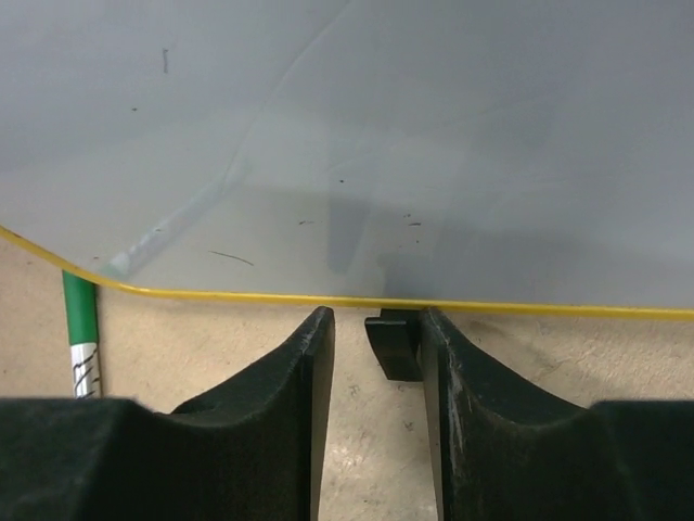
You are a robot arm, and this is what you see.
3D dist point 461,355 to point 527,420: 3.7 centimeters
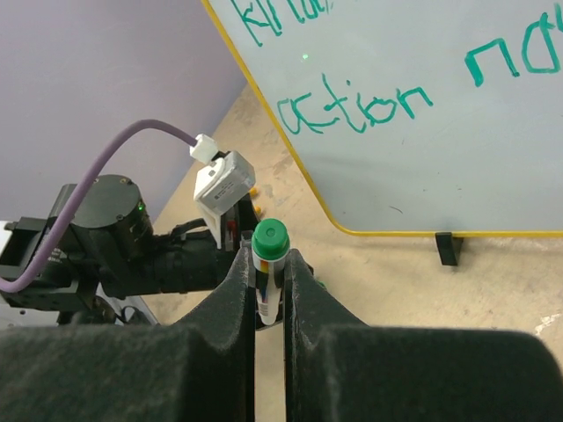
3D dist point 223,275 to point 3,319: 27.5 centimeters
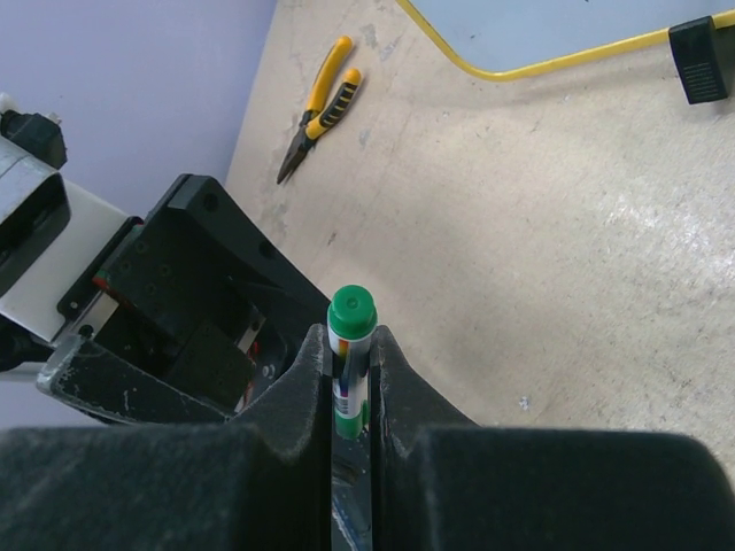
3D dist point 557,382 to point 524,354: 2.3 centimeters
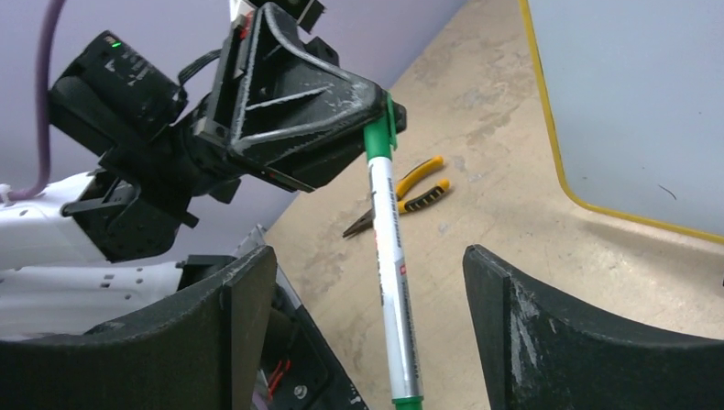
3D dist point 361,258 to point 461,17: 49.1 centimeters
